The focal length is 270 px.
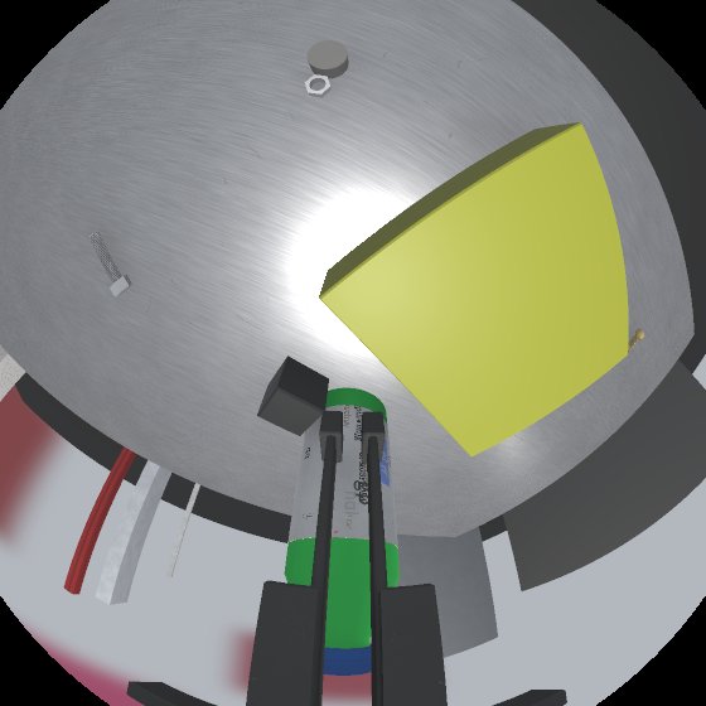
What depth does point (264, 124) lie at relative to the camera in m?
0.081

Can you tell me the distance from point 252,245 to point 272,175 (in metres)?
0.035

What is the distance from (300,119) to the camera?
81mm

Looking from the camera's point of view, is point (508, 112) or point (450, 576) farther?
point (450, 576)

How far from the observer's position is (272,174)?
0.096 metres

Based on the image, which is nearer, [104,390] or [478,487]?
[104,390]

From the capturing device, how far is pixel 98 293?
124 mm

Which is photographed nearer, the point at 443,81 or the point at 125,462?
the point at 443,81

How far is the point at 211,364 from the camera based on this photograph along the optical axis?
0.158m

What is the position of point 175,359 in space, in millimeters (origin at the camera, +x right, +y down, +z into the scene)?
(-122, 5, 156)

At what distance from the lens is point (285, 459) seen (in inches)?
8.56

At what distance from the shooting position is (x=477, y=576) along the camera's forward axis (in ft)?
3.396

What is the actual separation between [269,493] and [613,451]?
605 millimetres

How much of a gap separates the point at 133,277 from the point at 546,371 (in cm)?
24.2

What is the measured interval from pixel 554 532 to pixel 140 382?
0.709 meters

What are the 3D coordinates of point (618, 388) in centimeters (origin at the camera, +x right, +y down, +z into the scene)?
(26.8, 3.6, 17.2)

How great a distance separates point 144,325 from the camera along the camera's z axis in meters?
0.140
